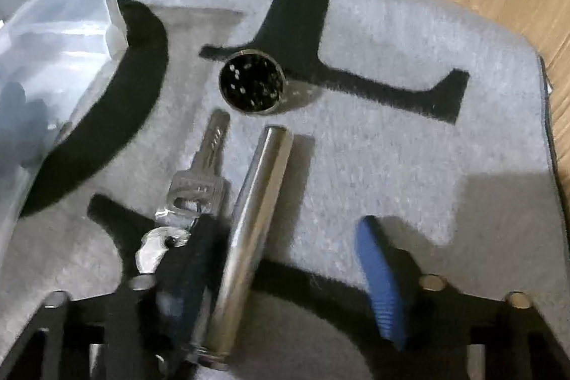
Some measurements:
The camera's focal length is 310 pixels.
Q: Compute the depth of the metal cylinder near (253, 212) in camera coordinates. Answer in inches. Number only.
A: 4.5
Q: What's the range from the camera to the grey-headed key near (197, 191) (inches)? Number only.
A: 5.0
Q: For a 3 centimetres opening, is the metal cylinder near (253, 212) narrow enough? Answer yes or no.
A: yes
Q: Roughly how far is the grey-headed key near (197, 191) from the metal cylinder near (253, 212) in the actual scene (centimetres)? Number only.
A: 2.9
